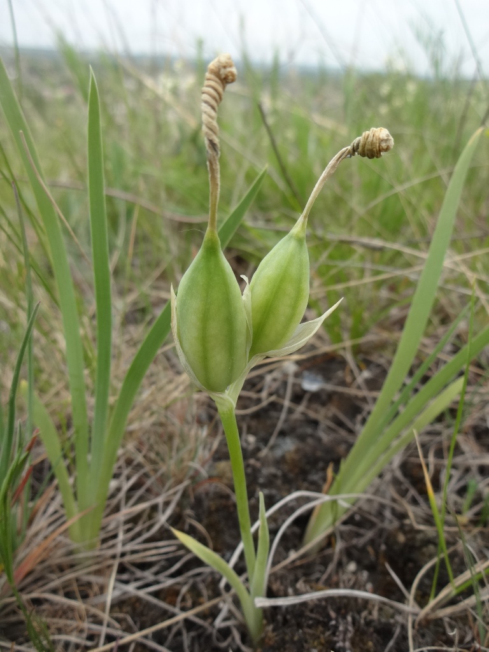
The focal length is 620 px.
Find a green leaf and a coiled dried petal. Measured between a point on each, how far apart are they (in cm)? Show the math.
Green leaf: pixel (98, 280), depth ≈ 23.0 cm
Coiled dried petal: pixel (215, 99), depth ≈ 15.2 cm
Offset in the image plane ≈ 6.1 cm
Depth offset = 23.0 - 15.2 = 7.8 cm
Distance = √(offset in the image plane² + depth offset²) = √(6.1² + 7.8²) = 9.9 cm
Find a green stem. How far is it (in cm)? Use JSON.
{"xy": [238, 481], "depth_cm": 20.2}
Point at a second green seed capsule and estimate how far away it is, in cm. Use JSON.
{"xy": [280, 291], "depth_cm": 17.0}
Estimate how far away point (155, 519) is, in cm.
29.8
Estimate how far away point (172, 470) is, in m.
0.31
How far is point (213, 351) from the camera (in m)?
0.17
